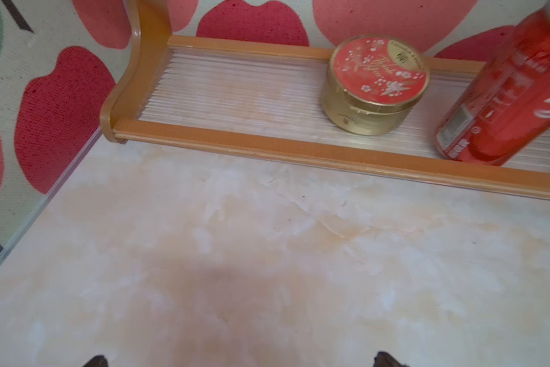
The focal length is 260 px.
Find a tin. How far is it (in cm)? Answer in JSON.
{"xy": [375, 85], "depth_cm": 25.0}
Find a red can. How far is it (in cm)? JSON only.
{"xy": [527, 85], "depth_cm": 17.8}
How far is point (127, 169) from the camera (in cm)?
26.4
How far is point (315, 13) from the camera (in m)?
0.34
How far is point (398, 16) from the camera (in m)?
0.32
